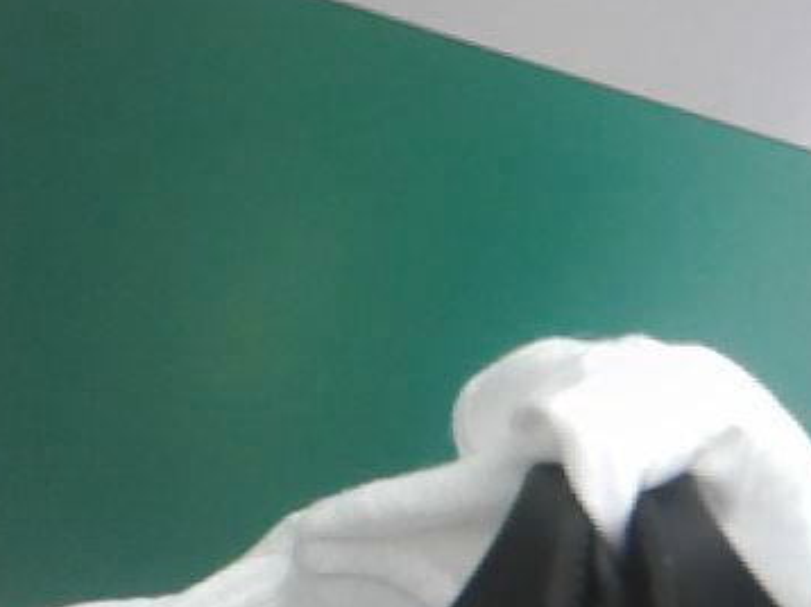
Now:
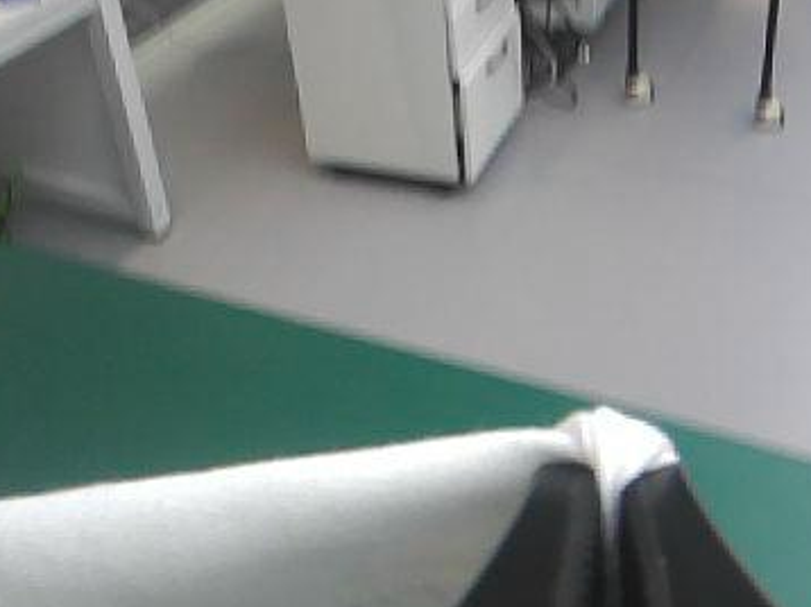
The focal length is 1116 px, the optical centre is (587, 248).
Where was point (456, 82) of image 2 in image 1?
out of view
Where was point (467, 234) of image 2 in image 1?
out of view
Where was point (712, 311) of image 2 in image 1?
out of view
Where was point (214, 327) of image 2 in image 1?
[205, 4]
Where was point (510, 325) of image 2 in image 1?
out of view
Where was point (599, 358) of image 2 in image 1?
[656, 33]
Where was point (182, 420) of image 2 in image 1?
[169, 119]
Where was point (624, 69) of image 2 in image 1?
out of view
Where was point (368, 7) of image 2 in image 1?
out of view
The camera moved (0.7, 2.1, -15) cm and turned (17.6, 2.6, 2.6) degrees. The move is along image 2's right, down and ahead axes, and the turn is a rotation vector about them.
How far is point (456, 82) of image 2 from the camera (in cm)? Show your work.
In image 1: out of view, so can't triangulate
Depth by eye: about 253.3 cm
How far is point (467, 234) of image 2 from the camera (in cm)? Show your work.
In image 1: out of view, so can't triangulate
Depth by eye: about 254.0 cm
